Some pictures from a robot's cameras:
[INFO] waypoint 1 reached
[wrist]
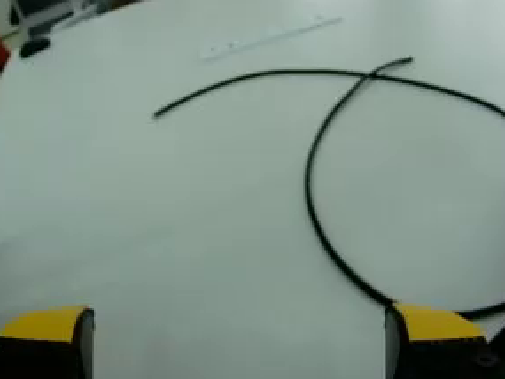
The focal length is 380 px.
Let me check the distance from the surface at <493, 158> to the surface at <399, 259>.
213 mm
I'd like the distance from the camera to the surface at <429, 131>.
441 mm
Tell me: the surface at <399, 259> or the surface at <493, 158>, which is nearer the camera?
the surface at <399, 259>
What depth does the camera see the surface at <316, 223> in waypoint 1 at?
338 mm
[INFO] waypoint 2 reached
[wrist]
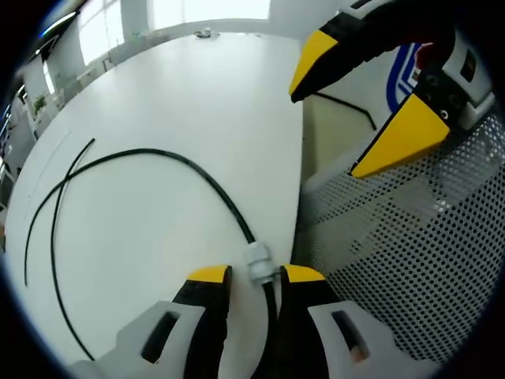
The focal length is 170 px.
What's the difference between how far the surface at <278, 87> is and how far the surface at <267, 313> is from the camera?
183 mm
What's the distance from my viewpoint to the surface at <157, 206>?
141 mm
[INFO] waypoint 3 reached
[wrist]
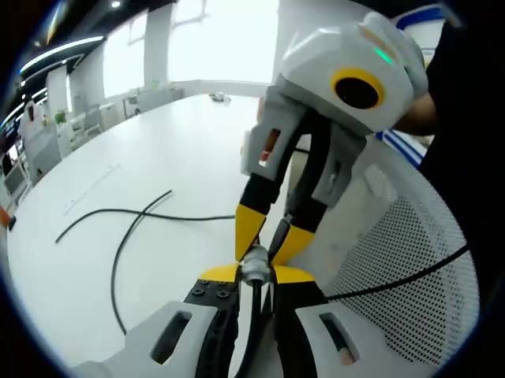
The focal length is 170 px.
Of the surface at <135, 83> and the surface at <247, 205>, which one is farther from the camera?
the surface at <135, 83>
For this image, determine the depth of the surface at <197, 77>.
1987 mm
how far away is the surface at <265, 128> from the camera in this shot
106 mm
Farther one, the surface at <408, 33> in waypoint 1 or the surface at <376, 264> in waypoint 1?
the surface at <408, 33> in waypoint 1
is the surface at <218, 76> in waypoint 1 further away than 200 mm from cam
yes
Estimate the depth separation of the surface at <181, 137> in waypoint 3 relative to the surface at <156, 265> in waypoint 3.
394 mm
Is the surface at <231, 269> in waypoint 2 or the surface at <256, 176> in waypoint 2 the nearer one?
the surface at <231, 269> in waypoint 2
